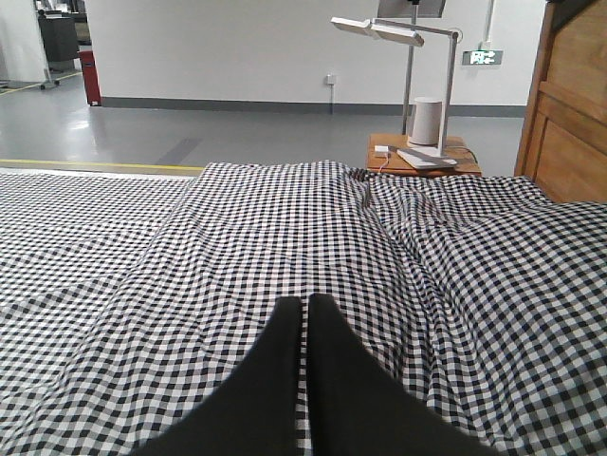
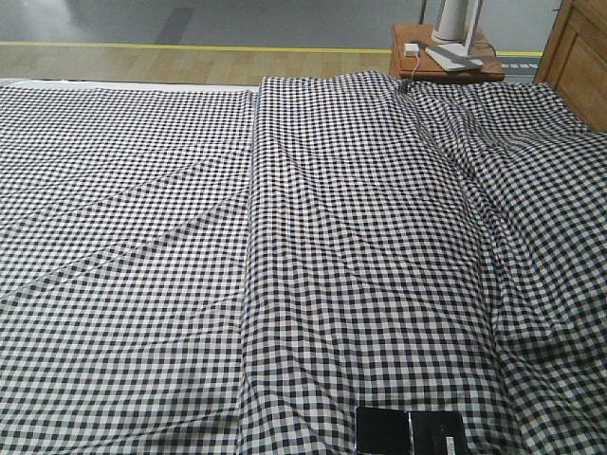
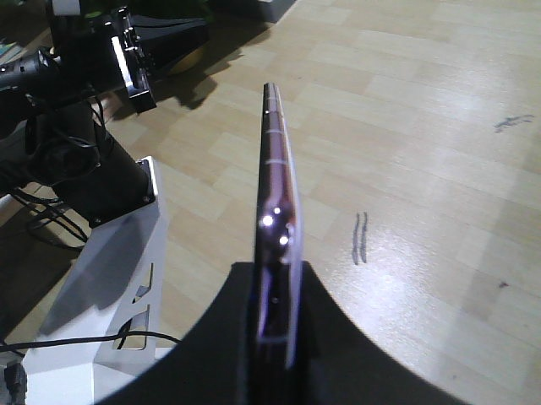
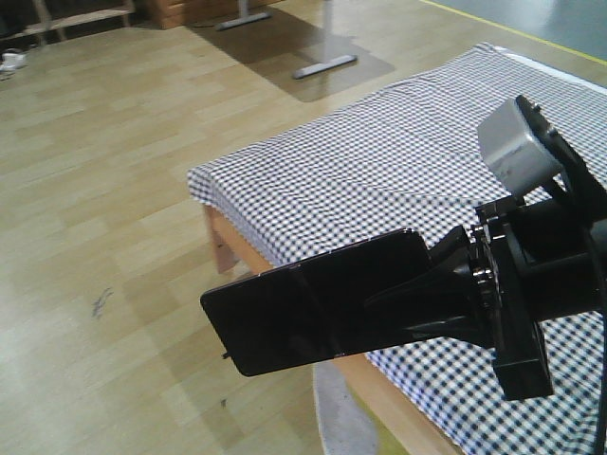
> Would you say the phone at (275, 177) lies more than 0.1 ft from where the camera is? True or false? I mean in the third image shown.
True.
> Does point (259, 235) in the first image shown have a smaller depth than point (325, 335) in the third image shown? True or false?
False.
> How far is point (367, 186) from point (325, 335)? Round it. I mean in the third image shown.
4 ft.
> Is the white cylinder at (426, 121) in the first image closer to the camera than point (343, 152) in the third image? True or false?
False.
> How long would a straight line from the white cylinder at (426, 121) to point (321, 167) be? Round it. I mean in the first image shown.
2 ft.
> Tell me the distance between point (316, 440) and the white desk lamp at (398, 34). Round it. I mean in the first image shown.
5 ft.
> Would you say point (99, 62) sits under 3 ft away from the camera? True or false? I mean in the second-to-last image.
True.
